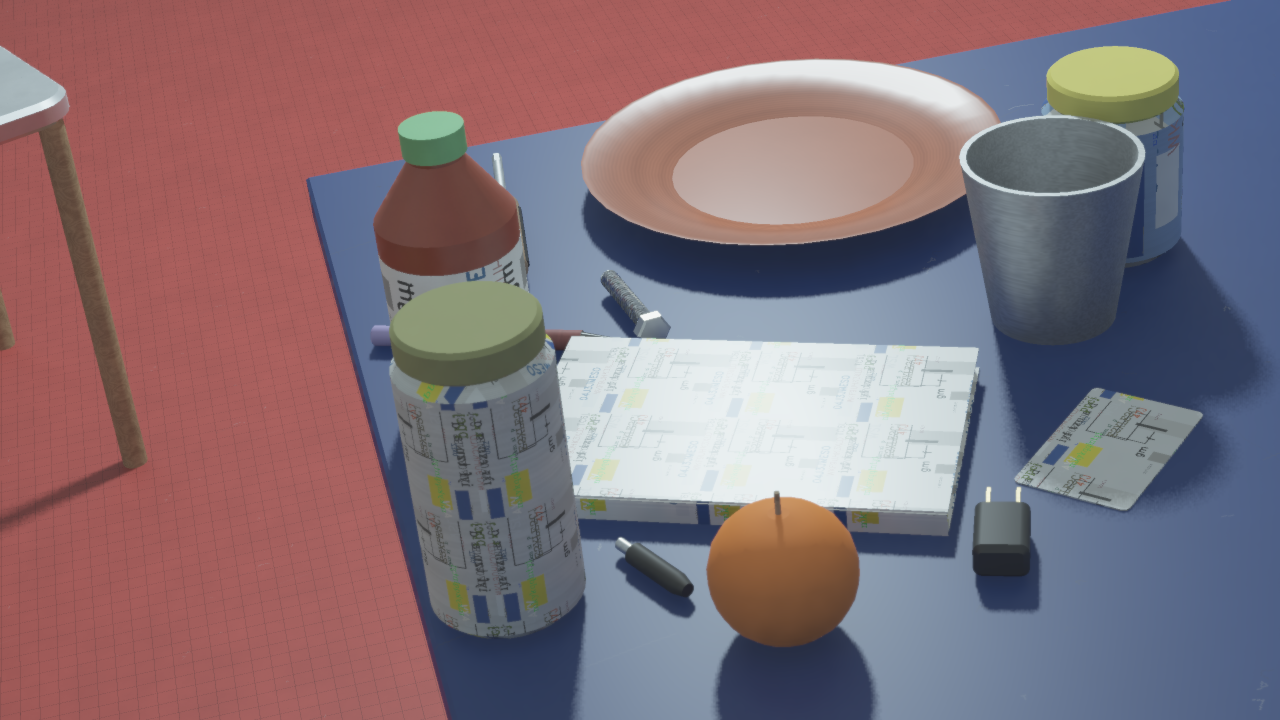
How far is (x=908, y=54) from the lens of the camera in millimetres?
3419

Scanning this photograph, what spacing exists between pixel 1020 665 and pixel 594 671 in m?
0.169

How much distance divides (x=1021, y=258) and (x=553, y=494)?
0.932 feet

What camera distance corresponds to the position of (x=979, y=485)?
3.322ft

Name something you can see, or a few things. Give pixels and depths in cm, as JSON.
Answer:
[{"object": "card", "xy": [1109, 449], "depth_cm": 102.5}, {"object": "cup", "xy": [1052, 236], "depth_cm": 106.7}]

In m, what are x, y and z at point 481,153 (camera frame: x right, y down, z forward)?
(-0.094, -0.122, 1.358)

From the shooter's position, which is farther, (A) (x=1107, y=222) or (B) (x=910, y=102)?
(B) (x=910, y=102)

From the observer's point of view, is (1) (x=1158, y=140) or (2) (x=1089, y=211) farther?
(1) (x=1158, y=140)

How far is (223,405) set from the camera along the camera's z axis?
2.736 m

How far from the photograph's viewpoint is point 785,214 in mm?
1244

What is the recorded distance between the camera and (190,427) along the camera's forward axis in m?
2.700

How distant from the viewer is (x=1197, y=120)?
4.270 ft

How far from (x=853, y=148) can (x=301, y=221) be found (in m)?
1.926

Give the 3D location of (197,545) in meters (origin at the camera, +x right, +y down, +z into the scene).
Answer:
(-0.478, 0.200, 2.487)

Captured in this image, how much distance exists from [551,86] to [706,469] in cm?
247.2

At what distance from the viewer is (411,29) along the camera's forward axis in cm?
369.7

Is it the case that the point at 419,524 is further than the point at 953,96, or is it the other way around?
the point at 953,96

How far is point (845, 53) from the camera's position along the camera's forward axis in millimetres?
3445
